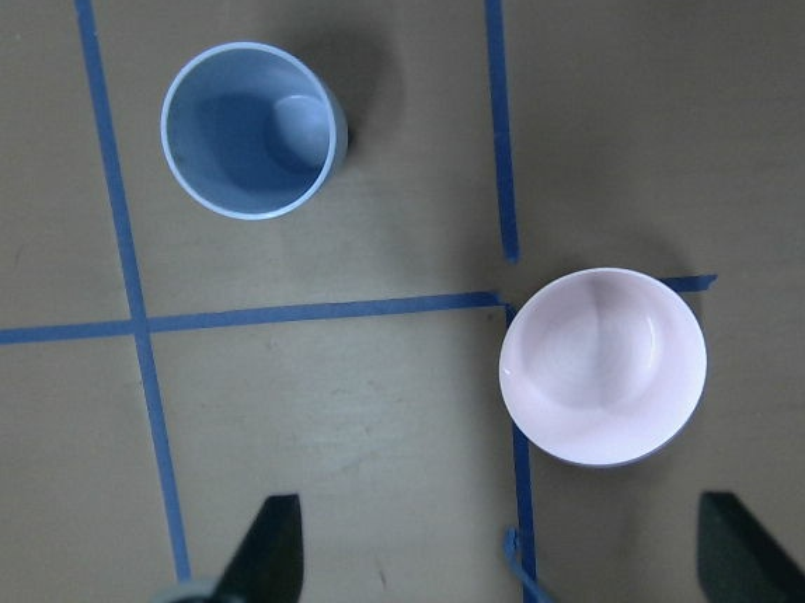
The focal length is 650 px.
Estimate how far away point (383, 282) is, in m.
0.410
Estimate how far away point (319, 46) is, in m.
0.383
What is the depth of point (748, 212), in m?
0.401
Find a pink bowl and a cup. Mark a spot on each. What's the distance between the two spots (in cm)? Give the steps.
Pink bowl: at (603, 363), depth ≈ 41.7 cm
Cup: at (254, 126), depth ≈ 38.4 cm
Offset across the image ≈ 25.9 cm
Depth offset = 41.7 - 38.4 = 3.3 cm
Distance = √(offset across the image² + depth offset²) = √(25.9² + 3.3²) = 26.1 cm
